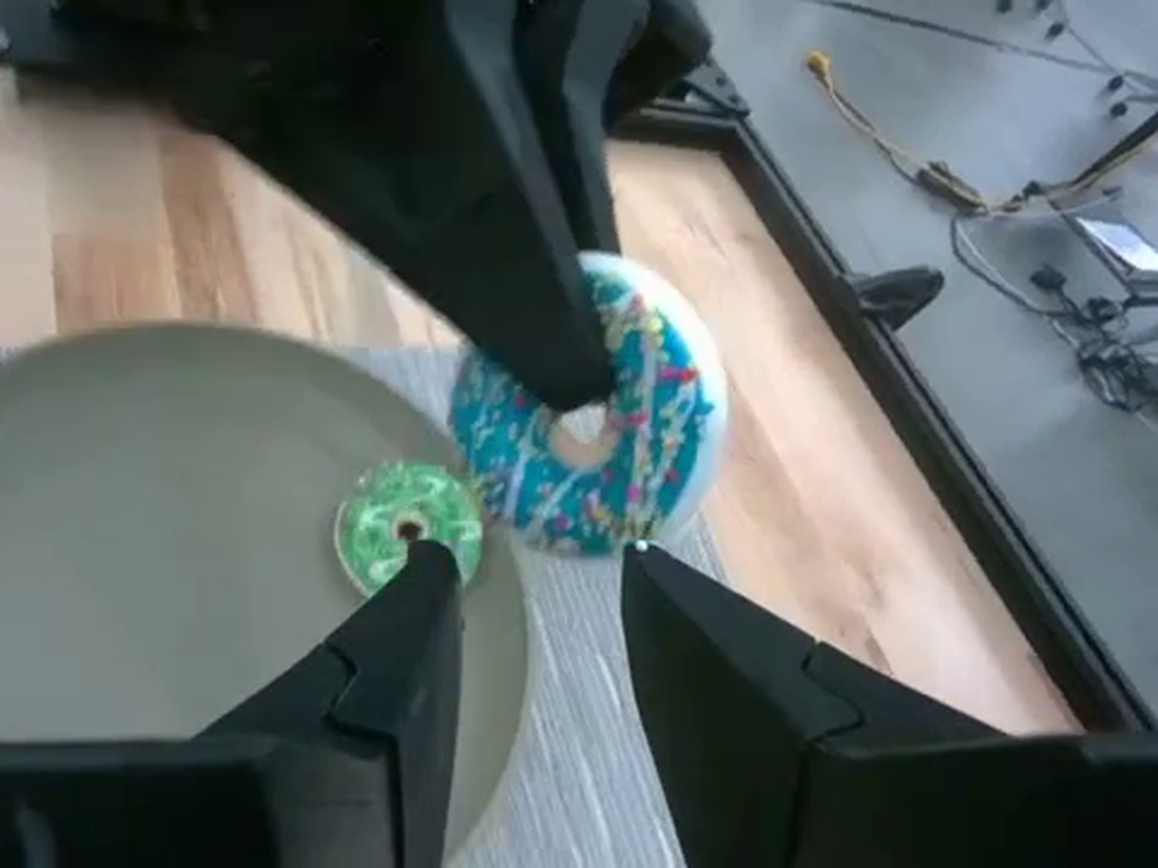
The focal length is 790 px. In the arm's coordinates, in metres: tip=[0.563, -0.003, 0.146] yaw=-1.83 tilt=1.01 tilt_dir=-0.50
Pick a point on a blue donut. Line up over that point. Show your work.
Blue donut: at (580, 505)
Going straight down, the gripper lands at: (316, 781)
Gap right in the picture ~ 0.009 m
Gap up in the picture ~ 0.015 m
Picture right, in the arm's axes = (cos(yaw), sin(yaw)) = (cos(-1.83), sin(-1.83)) = (-0.256, -0.967)
Picture up, in the arm's axes = (-sin(yaw), cos(yaw)) = (0.967, -0.256)
Move = gap right * picture right + gap up * picture up = 0.009 * (-0.256, -0.967) + 0.015 * (0.967, -0.256) = (0.012, -0.013) m
Target = tip + move = (0.563, -0.003) + (0.012, -0.013) = (0.575, -0.016) m
Length of the move = sqrt(0.012**2 + (-0.013)**2) = 0.018 m
Lined up already (within 0.02 m)? 0.018 < 0.02, so yes
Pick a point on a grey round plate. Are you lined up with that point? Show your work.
Grey round plate: at (71, 579)
Going straight down, the gripper lands at: (316, 781)
Gap right in the picture ~ -0.079 m
Gap up in the picture ~ 0.049 m
Picture right, in the arm's axes = (cos(yaw), sin(yaw)) = (cos(-1.83), sin(-1.83)) = (-0.256, -0.967)
Picture up, in the arm's axes = (-sin(yaw), cos(yaw)) = (0.967, -0.256)
Move = gap right * picture right + gap up * picture up = -0.079 * (-0.256, -0.967) + 0.049 * (0.967, -0.256) = (0.068, 0.064) m
Target = tip + move = (0.563, -0.003) + (0.068, 0.064) = (0.631, 0.061) m
Length of the move = sqrt(0.068**2 + 0.064**2) = 0.093 m
Lined up (within 0.02 m)? 0.093 >= 0.02, so no
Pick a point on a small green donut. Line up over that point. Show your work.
Small green donut: at (408, 505)
Going straight down, the gripper lands at: (316, 781)
Gap right in the picture ~ 0.016 m
Gap up in the picture ~ 0.084 m
Picture right, in the arm's axes = (cos(yaw), sin(yaw)) = (cos(-1.83), sin(-1.83)) = (-0.256, -0.967)
Picture up, in the arm's axes = (-sin(yaw), cos(yaw)) = (0.967, -0.256)
Move = gap right * picture right + gap up * picture up = 0.016 * (-0.256, -0.967) + 0.084 * (0.967, -0.256) = (0.077, -0.037) m
Target = tip + move = (0.563, -0.003) + (0.077, -0.037) = (0.640, -0.040) m
Length of the move = sqrt(0.077**2 + (-0.037)**2) = 0.085 m
Lined up already (within 0.02 m)? 0.085 >= 0.02, so no
